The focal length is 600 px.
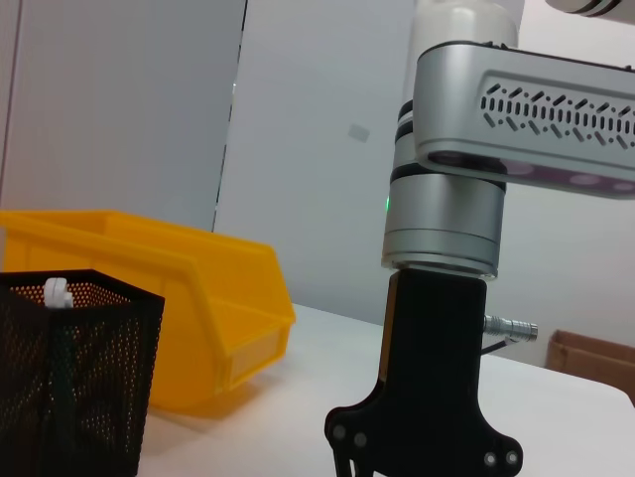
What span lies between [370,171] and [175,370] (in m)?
0.543

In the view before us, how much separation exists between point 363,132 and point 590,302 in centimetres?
213.4

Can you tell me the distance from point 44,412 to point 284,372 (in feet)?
1.000

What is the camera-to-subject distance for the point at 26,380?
0.306m

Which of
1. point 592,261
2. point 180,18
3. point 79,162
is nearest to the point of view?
point 79,162

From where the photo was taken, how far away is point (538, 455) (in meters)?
0.498

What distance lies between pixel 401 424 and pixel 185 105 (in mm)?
624

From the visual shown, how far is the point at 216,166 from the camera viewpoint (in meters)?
0.913

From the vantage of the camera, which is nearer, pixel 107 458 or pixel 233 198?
pixel 107 458

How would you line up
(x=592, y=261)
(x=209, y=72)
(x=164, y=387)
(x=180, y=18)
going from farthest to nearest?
1. (x=592, y=261)
2. (x=209, y=72)
3. (x=180, y=18)
4. (x=164, y=387)

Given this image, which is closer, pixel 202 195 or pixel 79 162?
pixel 79 162

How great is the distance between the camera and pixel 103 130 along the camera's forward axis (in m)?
0.667

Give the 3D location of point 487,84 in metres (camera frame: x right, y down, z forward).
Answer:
(0.073, -0.065, 0.253)

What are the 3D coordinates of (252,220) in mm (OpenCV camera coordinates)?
(-90, -33, 937)

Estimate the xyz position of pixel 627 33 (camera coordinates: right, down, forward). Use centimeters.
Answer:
(129.1, -84.9, 248.5)

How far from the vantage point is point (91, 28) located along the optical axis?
62.2 centimetres

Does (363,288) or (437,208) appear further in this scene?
(363,288)

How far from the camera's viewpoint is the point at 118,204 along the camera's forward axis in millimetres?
715

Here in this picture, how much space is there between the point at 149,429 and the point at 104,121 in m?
0.374

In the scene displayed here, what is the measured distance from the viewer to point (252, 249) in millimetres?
552

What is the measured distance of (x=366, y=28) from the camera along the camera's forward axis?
891 millimetres

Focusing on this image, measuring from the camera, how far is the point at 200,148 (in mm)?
863

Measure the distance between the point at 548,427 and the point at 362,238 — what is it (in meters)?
0.424
